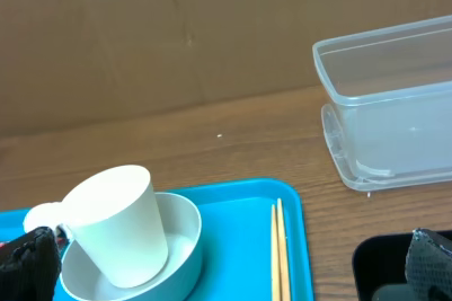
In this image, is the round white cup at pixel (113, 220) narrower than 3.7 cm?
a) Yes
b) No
b
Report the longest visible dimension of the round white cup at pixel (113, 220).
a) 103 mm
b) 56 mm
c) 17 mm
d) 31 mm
a
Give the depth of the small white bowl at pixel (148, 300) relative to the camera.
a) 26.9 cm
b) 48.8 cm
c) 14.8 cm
a
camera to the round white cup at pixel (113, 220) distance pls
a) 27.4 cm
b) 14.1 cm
a
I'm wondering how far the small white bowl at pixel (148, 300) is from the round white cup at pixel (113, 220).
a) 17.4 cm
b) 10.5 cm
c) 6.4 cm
c
